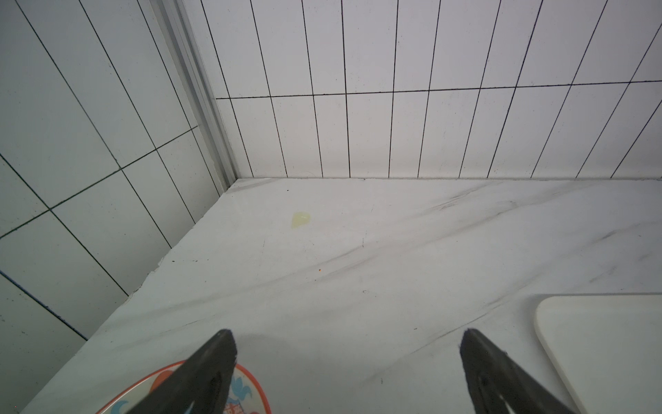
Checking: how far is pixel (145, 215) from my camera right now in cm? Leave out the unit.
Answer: 33.8
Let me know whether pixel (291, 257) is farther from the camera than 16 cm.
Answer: yes
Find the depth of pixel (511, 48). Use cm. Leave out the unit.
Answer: 32.3
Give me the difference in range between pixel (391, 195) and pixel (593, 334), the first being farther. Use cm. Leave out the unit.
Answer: 17.8
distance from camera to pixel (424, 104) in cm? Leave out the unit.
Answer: 37.3
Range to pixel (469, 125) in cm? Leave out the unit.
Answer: 38.1
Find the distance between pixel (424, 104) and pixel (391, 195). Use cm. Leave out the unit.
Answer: 14.7
